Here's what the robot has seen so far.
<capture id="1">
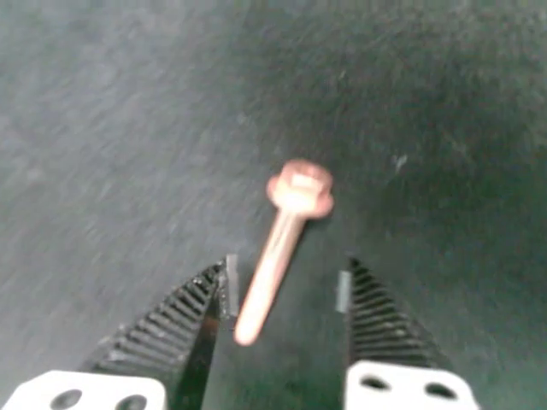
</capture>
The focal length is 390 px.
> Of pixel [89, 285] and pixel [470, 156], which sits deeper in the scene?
pixel [89, 285]
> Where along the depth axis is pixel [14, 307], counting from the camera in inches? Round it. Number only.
6
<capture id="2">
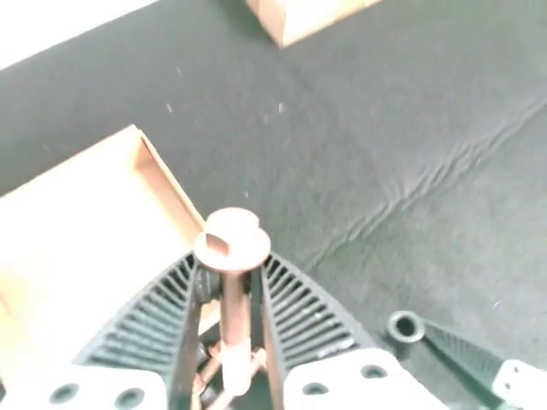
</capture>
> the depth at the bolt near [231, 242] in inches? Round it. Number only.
4
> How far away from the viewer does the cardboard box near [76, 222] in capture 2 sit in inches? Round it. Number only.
13
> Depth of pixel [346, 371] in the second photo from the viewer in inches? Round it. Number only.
3
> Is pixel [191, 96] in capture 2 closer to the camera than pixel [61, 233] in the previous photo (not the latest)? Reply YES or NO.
NO
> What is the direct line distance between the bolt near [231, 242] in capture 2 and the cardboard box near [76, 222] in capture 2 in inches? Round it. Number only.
10
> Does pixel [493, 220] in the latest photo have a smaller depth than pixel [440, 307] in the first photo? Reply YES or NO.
NO
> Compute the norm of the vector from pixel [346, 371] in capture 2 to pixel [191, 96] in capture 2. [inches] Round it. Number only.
13
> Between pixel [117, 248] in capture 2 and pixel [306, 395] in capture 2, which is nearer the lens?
pixel [306, 395] in capture 2
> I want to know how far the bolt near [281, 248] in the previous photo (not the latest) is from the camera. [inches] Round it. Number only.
5
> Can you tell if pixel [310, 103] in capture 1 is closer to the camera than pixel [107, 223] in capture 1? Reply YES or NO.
YES
